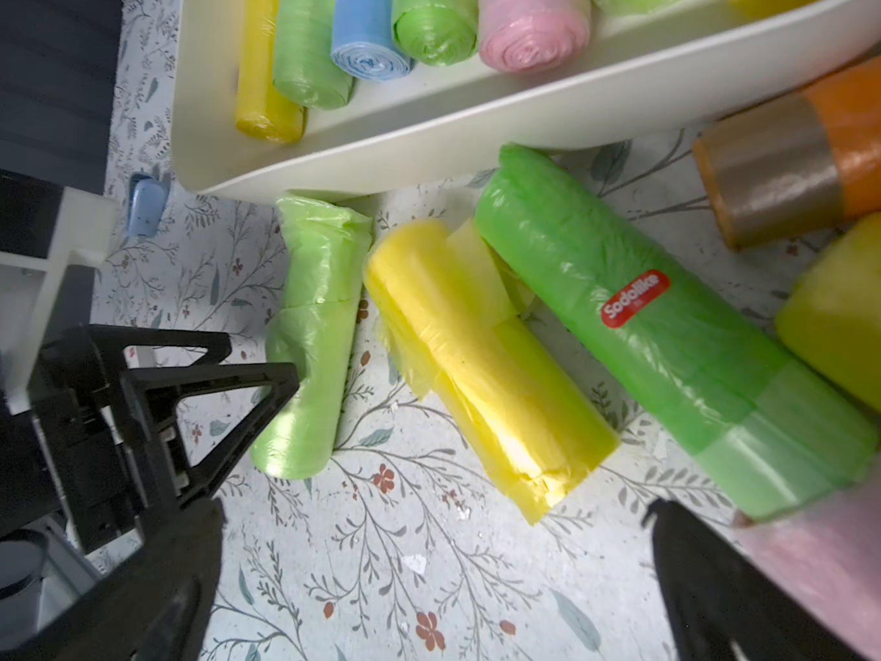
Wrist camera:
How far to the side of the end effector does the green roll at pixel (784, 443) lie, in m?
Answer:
0.098 meters to the right
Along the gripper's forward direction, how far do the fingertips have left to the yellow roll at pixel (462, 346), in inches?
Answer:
approx. 3.4 inches
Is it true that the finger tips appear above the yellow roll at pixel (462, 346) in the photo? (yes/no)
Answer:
no
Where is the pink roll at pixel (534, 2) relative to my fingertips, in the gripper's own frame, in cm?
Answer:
3.7 centimeters to the right, 10.3 centimeters up, 14.2 centimeters forward
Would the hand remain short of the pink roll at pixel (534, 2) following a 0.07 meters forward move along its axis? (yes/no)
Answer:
yes
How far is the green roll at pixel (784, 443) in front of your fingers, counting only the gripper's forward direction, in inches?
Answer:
approx. 1.2 inches
